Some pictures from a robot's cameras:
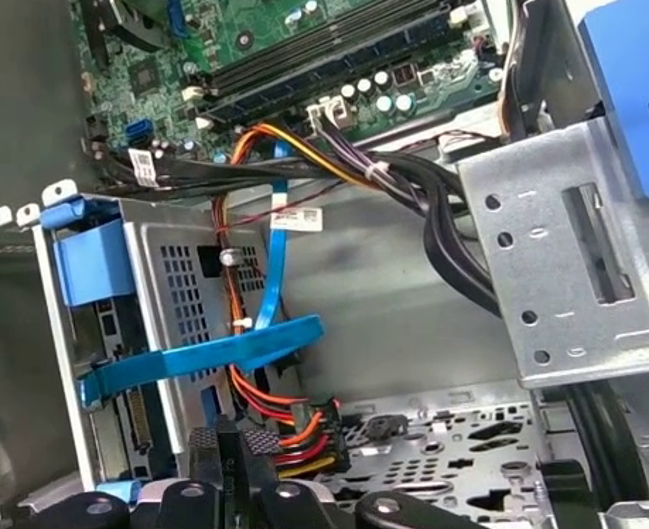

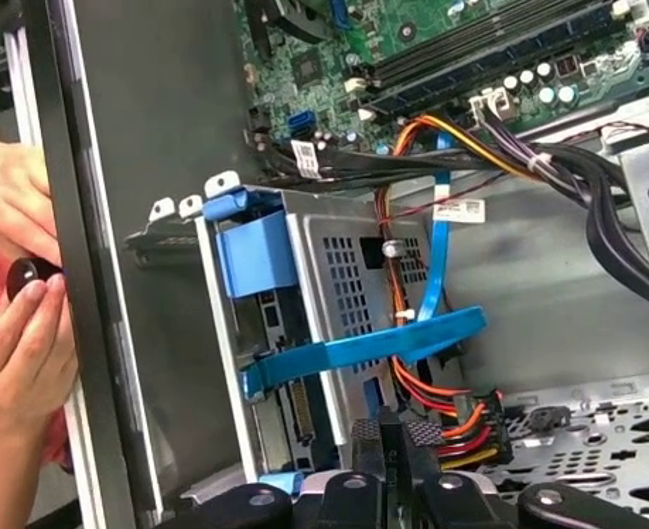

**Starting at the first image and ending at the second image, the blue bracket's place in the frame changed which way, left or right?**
right

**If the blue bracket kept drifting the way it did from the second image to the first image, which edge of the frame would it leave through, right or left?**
left

